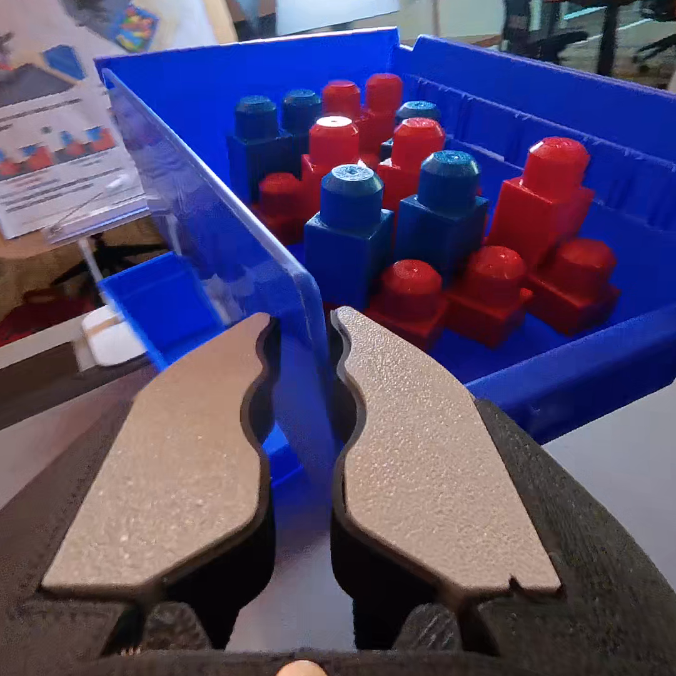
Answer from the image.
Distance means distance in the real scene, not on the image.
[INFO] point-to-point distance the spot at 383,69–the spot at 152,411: 0.360 m
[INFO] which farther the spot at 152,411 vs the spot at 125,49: the spot at 125,49
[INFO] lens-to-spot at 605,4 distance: 3.039 m
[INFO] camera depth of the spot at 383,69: 0.375 m
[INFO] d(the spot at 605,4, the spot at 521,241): 3.641 m
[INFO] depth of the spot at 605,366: 0.166 m
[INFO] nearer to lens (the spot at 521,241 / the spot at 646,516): the spot at 521,241
